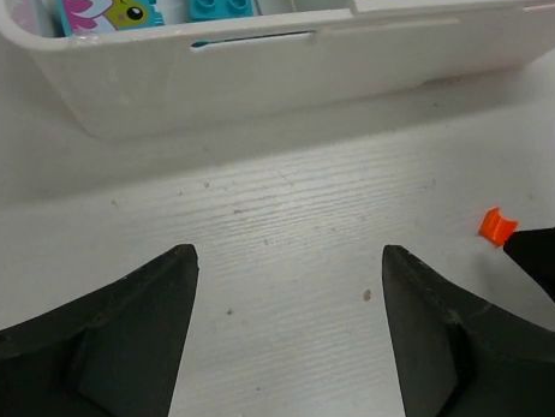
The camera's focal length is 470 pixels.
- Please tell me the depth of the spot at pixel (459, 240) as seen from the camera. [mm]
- 259 millimetres
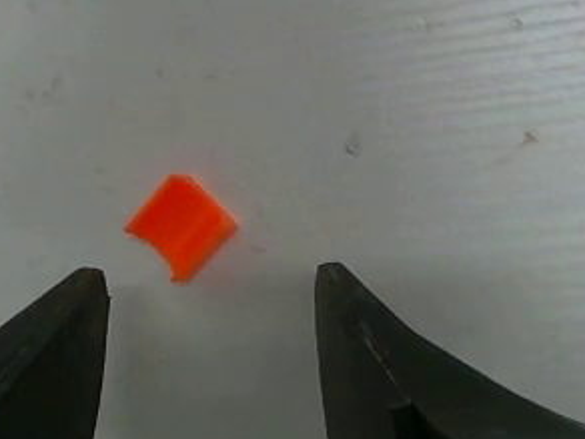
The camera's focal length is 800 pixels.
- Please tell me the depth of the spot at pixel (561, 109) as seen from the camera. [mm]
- 149 millimetres
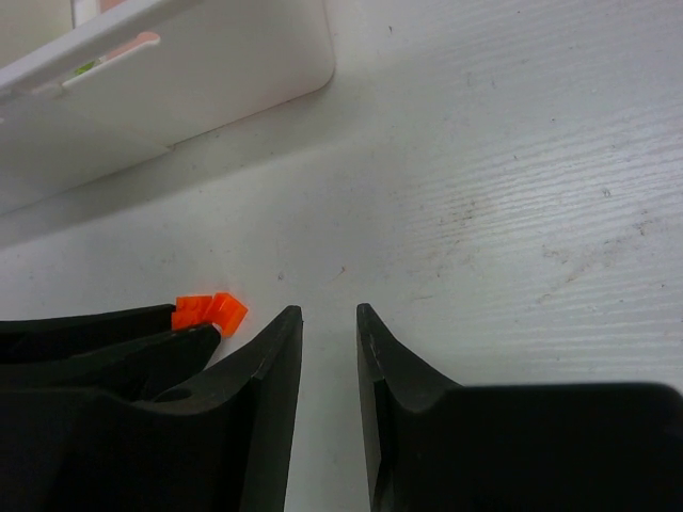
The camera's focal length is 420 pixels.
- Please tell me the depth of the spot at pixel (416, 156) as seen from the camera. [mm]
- 192 millimetres
